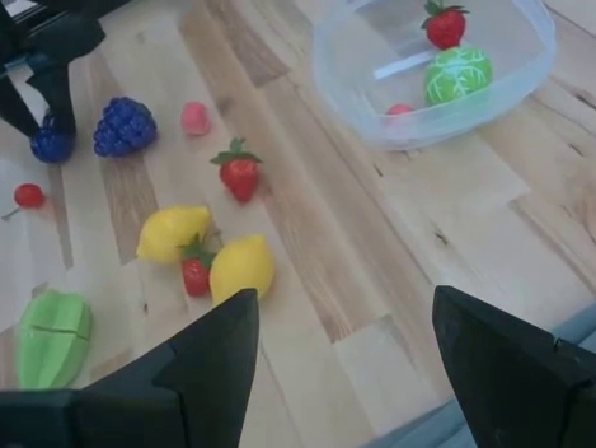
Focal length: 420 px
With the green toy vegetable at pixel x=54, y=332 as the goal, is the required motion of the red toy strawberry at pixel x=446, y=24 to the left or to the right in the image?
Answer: left
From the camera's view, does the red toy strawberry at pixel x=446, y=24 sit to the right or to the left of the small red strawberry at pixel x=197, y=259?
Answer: right
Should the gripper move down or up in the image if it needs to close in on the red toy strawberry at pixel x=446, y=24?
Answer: up
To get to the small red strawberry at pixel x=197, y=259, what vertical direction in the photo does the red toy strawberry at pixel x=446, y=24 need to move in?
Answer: down
